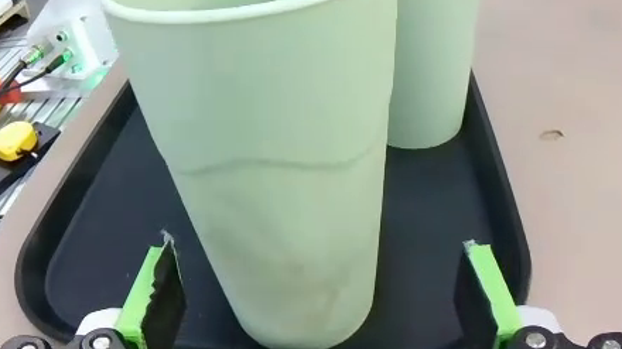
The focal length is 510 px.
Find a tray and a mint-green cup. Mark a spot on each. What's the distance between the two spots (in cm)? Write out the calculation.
Tray: pixel (450, 197), depth ≈ 27.2 cm
Mint-green cup: pixel (255, 44), depth ≈ 10.9 cm
Offset across the image ≈ 10.8 cm
Depth offset = 27.2 - 10.9 = 16.3 cm
Distance = √(offset across the image² + depth offset²) = √(10.8² + 16.3²) = 19.6 cm
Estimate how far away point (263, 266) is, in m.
0.16
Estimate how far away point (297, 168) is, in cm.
13.5
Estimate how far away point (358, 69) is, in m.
0.13
